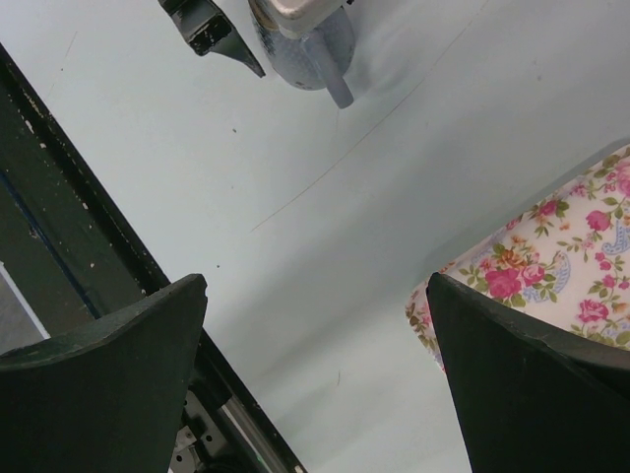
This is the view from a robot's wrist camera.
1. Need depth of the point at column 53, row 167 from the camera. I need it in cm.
37.7 cm
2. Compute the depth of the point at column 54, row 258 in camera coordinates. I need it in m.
0.379 m
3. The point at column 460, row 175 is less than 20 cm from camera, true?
Nope
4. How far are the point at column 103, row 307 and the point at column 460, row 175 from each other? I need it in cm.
34.8 cm
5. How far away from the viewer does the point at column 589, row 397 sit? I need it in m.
0.061 m
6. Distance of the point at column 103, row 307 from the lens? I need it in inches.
14.7 in
